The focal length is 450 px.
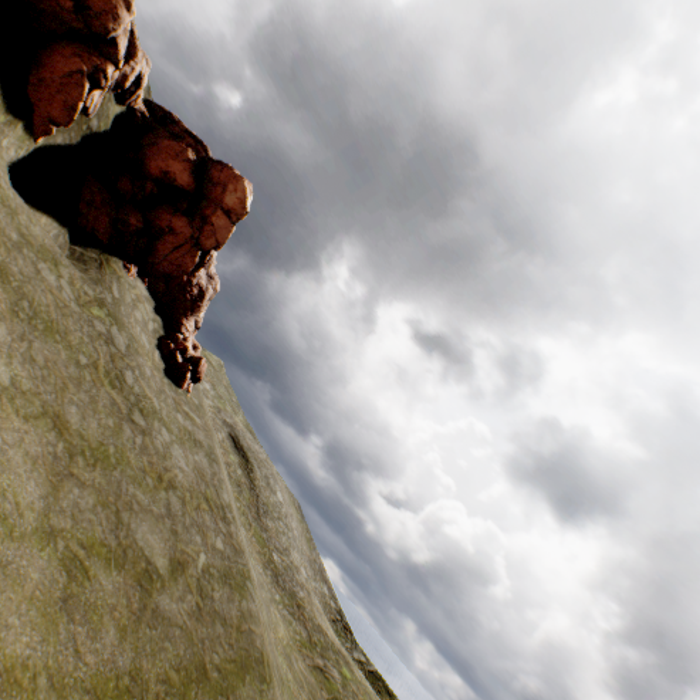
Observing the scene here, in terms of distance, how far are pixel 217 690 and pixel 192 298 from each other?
19.2 meters

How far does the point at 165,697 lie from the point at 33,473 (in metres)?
6.97

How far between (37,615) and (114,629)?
2927 millimetres

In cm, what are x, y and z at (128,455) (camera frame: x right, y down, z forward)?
(-775, 361, 1597)

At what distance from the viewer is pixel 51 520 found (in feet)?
36.9

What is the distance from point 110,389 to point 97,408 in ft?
4.28

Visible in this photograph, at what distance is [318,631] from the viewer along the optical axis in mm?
35200

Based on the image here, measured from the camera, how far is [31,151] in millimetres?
16213

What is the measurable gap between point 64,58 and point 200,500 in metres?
17.6

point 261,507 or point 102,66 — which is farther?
point 261,507

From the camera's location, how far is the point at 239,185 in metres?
25.6

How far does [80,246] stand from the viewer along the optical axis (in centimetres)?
1907

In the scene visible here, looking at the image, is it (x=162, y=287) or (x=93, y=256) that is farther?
(x=162, y=287)

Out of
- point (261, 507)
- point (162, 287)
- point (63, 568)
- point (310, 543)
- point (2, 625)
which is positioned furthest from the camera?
point (310, 543)

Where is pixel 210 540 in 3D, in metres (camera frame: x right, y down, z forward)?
(-5.69, 7.64, 18.75)

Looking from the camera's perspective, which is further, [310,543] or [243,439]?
[310,543]

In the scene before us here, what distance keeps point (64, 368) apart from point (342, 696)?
95.6 ft

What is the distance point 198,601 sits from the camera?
16.0m

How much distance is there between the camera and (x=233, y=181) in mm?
25741

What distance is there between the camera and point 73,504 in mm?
12356

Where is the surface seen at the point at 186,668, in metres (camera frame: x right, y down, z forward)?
(-4.86, 9.33, 13.85)

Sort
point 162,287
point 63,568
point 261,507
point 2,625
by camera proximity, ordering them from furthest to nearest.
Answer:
1. point 261,507
2. point 162,287
3. point 63,568
4. point 2,625

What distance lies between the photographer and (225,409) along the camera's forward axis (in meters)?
52.6
